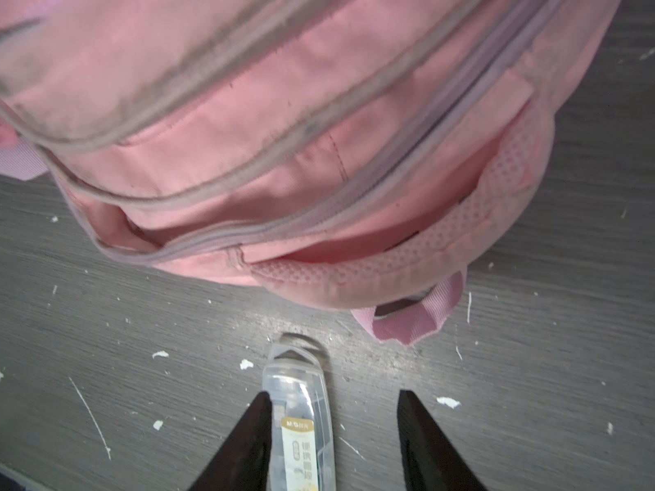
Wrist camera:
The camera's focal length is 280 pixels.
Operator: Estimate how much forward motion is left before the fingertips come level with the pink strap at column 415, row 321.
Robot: 57mm
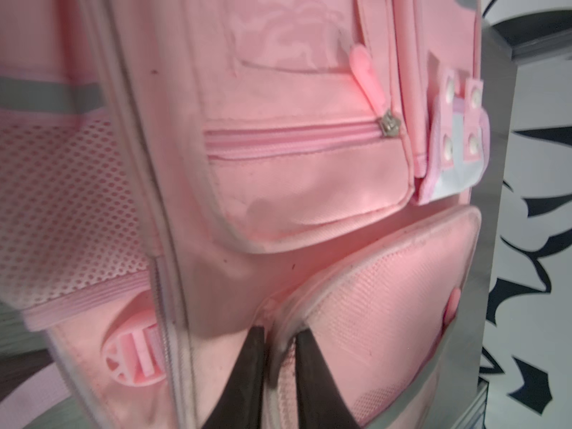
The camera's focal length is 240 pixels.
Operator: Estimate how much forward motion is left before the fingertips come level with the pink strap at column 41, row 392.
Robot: 14mm
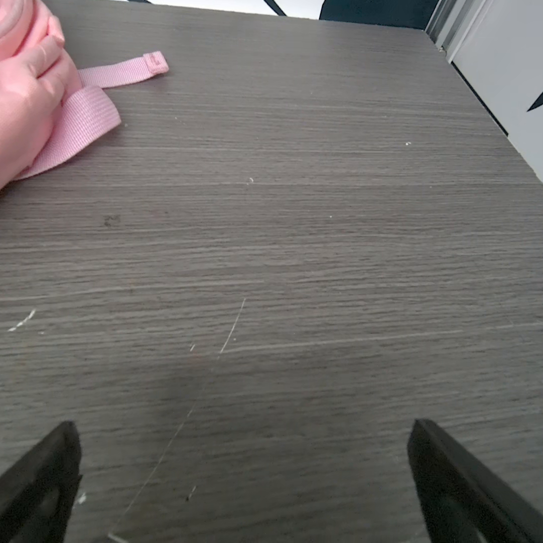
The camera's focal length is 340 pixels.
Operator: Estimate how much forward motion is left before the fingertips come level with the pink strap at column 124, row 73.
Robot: 224mm
